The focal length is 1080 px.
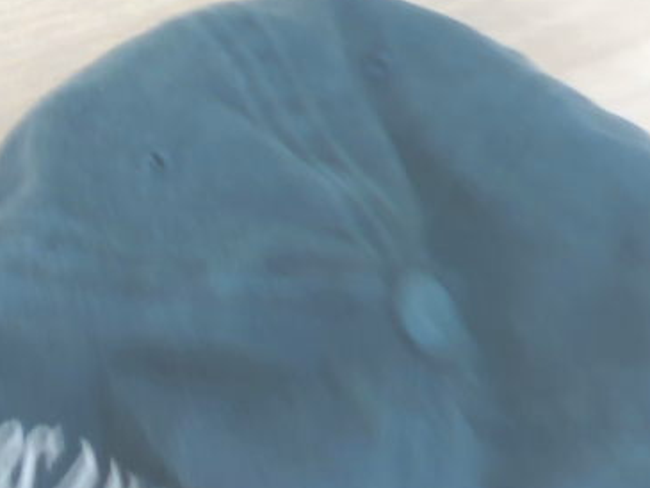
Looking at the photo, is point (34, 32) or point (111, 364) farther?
point (34, 32)

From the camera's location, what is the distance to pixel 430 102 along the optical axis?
26.8cm

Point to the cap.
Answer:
[333,353]

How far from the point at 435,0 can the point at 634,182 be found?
10.4cm

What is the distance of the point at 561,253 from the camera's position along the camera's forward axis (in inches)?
9.80

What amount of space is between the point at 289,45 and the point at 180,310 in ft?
0.259

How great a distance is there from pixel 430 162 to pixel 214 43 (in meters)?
0.060

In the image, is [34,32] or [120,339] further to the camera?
[34,32]

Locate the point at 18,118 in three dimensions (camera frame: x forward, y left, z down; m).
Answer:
(0.334, 0.090, -0.037)

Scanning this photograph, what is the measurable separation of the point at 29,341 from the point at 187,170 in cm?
5.1

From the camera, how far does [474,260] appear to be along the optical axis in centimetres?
25.3

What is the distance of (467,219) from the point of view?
0.256m

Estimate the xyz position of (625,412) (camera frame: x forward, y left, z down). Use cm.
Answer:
(23.1, -6.6, 3.7)

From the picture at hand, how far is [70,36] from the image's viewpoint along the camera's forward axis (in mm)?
336

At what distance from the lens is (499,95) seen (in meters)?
0.270

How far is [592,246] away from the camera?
24.9cm

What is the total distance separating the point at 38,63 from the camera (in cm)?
33.5

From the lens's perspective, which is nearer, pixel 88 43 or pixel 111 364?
pixel 111 364
